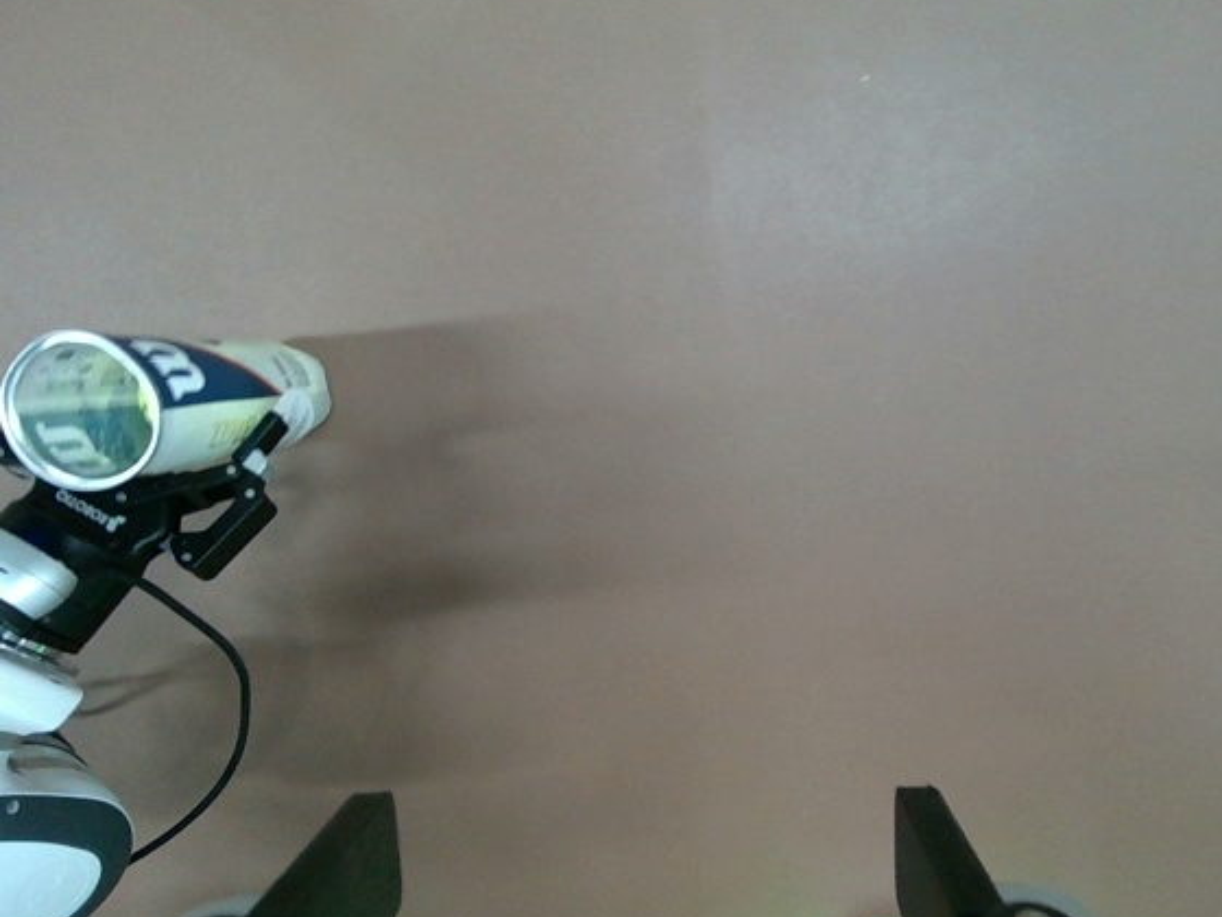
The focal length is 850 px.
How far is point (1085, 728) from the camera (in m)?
0.681
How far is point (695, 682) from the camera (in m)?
0.668
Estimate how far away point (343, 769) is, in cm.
68.3
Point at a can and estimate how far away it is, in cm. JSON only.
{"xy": [103, 409], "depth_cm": 40.5}
